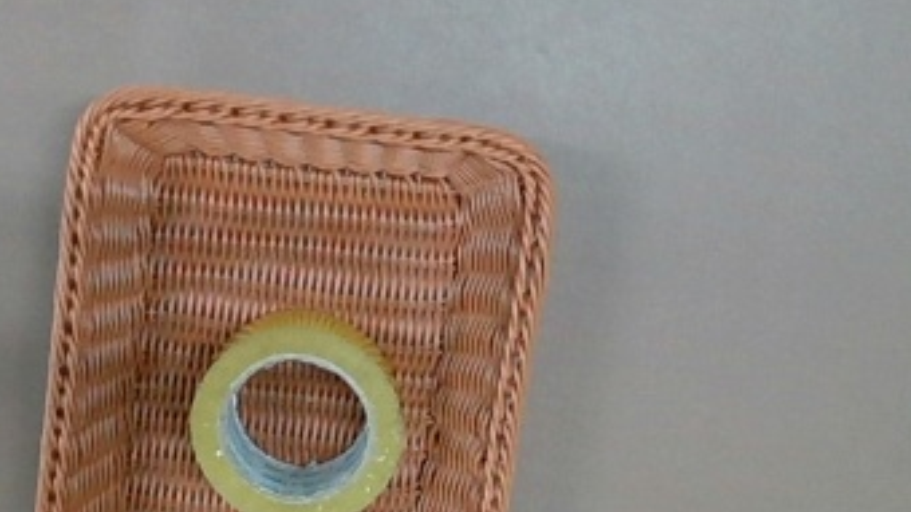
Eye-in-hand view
For the sentence 'the basket @ (218, 210) is ___ than the tape @ (301, 497)', which word would give a wrong statement, smaller or bigger?
smaller

From the viewpoint of someone looking out from the camera, is the tape @ (301, 497) on their right or left?
left

